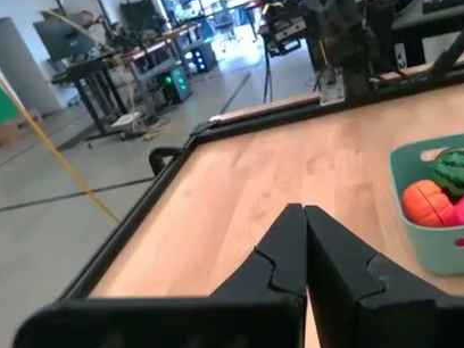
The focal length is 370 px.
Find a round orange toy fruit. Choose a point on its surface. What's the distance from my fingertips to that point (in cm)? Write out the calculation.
Where the fingertips would meet: pixel (307, 225), depth: about 11.0 cm
Round orange toy fruit: pixel (425, 201), depth: about 33.4 cm
Ahead = object depth - fingertip depth = 33.4 - 11.0 = 22.4 cm
Right of the fingertips: about 12.8 cm
Down from the fingertips: about 1.8 cm
Distance = sqrt(ahead^2 + right^2 + down^2) = sqrt(22.4^2 + 12.8^2 + 1.8^2) = 25.9 cm
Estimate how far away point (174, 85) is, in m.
4.88
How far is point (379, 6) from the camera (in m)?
0.51
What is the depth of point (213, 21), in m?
5.00
